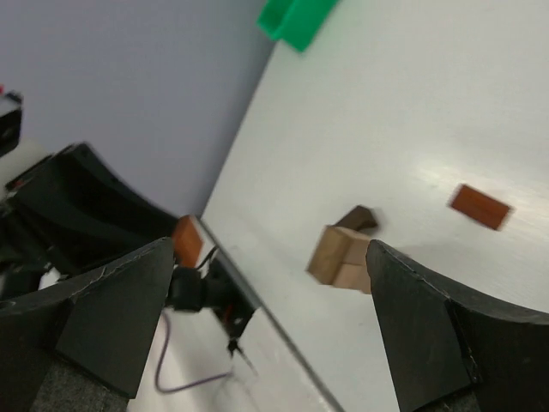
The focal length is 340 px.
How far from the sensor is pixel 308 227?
587 millimetres

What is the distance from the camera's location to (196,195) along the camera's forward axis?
2.996ft

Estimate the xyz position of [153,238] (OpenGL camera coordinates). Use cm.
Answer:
(-11.1, -3.0, -29.3)

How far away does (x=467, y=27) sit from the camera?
17.47 inches

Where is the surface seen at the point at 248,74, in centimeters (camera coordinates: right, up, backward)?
(-8.4, 32.8, -85.0)

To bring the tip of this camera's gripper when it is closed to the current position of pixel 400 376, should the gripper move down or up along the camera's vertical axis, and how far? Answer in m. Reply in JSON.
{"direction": "down", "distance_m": 0.036}

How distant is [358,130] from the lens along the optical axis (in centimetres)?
55.0

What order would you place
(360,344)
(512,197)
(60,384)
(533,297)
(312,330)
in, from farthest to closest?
1. (312,330)
2. (360,344)
3. (512,197)
4. (533,297)
5. (60,384)

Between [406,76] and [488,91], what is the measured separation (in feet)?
0.42

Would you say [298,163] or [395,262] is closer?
[395,262]

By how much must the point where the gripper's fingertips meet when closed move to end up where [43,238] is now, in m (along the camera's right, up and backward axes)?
(-0.170, -0.007, -0.096)

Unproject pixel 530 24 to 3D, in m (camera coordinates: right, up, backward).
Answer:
(0.288, 0.208, -0.386)

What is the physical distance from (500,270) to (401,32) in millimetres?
386

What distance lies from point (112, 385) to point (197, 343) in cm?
75.2

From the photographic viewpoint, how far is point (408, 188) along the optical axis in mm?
457

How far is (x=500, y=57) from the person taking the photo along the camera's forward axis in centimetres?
40.2

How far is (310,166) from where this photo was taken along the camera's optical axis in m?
0.62

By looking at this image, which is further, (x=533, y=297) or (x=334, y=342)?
(x=334, y=342)

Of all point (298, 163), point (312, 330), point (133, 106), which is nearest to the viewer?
point (312, 330)

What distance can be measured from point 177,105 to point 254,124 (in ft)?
0.61

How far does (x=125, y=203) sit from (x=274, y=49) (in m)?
0.70

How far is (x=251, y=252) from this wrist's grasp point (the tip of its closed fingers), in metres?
0.56

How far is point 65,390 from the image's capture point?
0.08 m

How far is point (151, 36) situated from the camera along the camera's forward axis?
0.72 m

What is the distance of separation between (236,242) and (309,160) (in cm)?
25.8

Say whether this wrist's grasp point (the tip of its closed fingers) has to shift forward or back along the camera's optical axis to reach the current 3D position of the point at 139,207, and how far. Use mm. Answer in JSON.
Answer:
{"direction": "forward", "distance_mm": 134}

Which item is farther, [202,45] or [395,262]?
[202,45]
